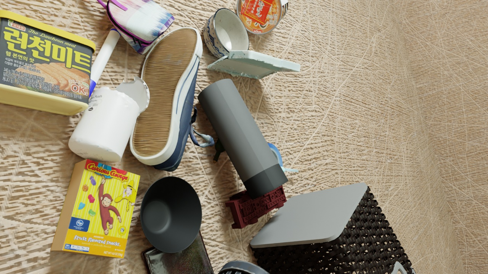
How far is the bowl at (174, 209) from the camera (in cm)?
59.1
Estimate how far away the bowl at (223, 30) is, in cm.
80.8
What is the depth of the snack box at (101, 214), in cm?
51.7
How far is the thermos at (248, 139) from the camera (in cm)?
71.2
